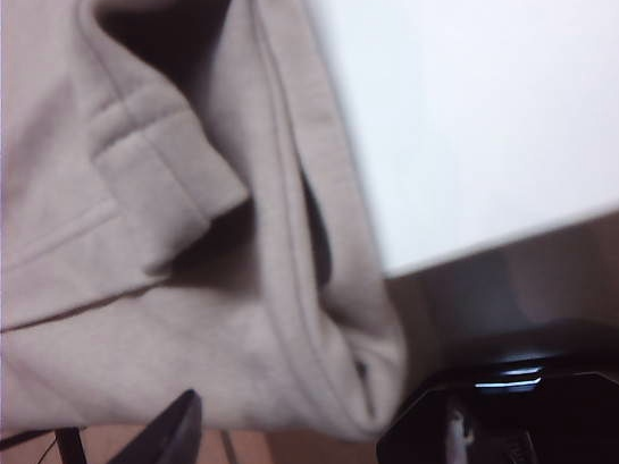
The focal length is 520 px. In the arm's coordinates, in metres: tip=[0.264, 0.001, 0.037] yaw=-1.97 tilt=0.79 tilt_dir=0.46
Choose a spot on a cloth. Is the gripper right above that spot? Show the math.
Cloth: at (187, 244)
Spot straight below the gripper: (321, 406)
Gap right in the picture ≈ -0.015 m
Gap up in the picture ≈ 0.031 m
Picture right, in the arm's axes = (cos(yaw), sin(yaw)) = (cos(-1.97), sin(-1.97)) = (-0.389, -0.921)
Picture up, in the arm's axes = (-sin(yaw), cos(yaw)) = (0.921, -0.389)
Move = gap right · picture right + gap up · picture up = -0.015 · (-0.389, -0.921) + 0.031 · (0.921, -0.389) = (0.034, 0.002) m
Goal = tip + move = (0.264, 0.001) + (0.034, 0.002) = (0.298, 0.003) m
Distance to move = √(0.034² + 0.002²) = 0.034 m
Lined up (within 0.02 m)? 0.034 ≥ 0.02, so no
